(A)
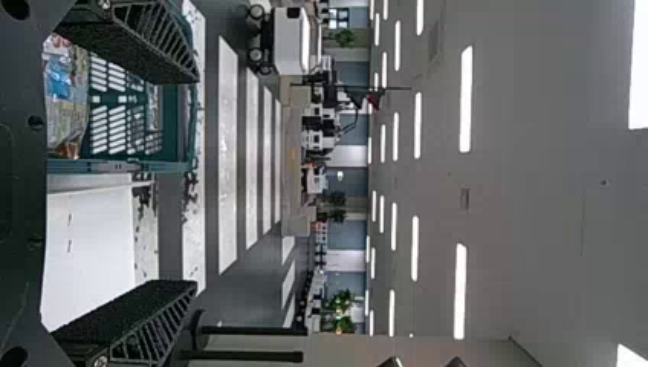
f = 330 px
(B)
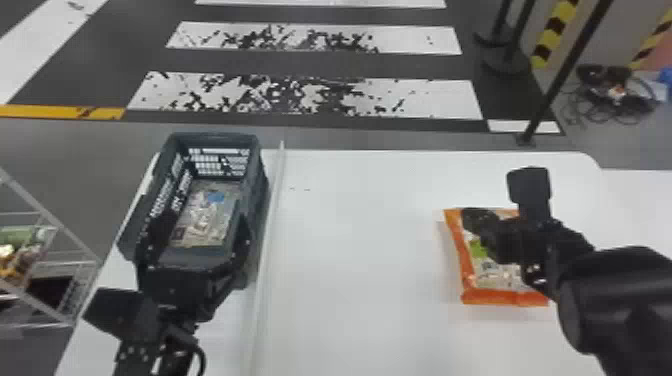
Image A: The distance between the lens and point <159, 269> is 7 ft.
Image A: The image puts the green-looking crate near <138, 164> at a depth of 1 ft.
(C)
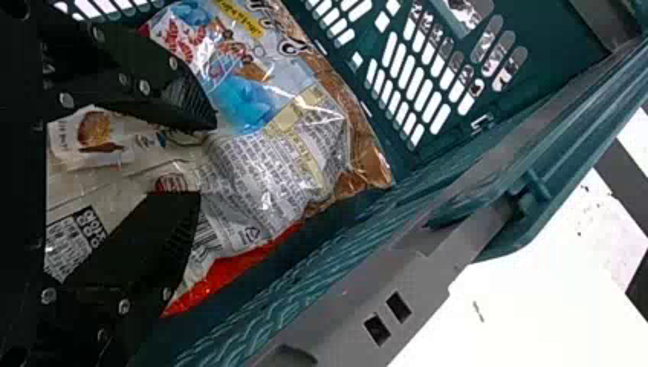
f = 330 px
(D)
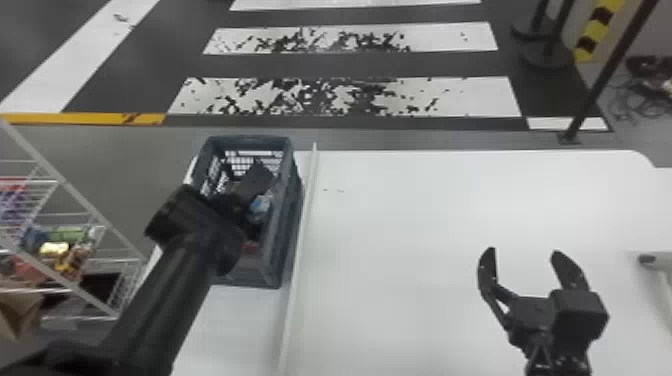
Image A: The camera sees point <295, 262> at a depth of 29 ft.
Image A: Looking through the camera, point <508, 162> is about 10 ft away.
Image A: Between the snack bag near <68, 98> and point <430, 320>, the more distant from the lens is point <430, 320>.
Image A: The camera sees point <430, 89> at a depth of 18 ft.
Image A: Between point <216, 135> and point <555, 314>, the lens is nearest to point <555, 314>.
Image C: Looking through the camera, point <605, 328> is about 1 ft away.
